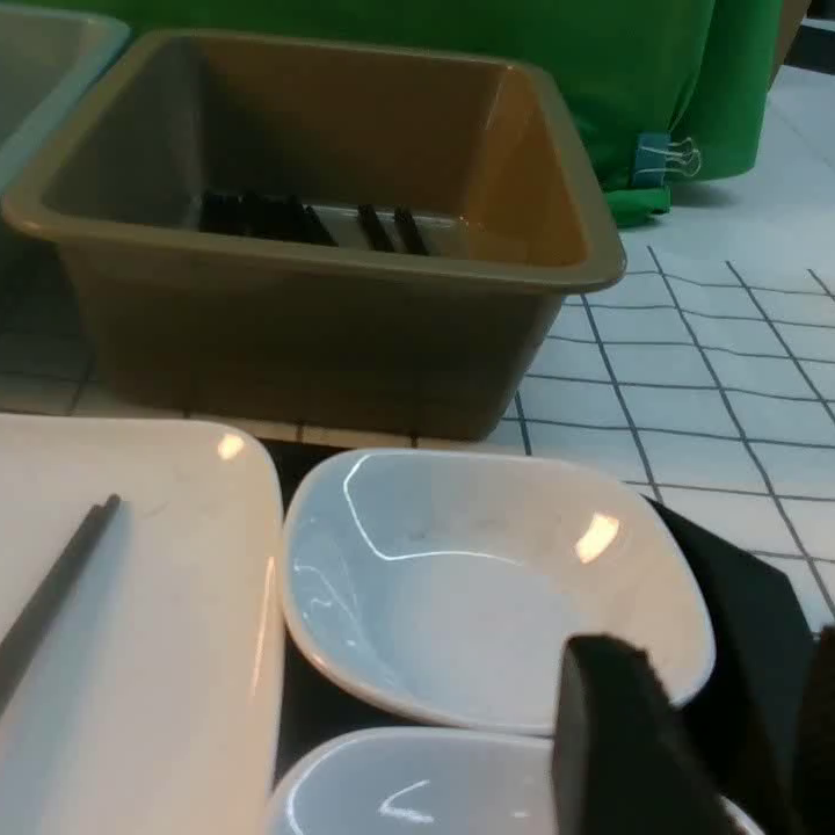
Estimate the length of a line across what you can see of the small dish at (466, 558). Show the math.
Physical size ≈ 13.1 cm
Opposite edges: (281, 573), (706, 613)
Apparent size = √((706 − 281)² + (613 − 573)²) = 427 px
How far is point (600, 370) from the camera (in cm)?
51.3
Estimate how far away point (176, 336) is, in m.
0.414
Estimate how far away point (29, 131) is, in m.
0.443
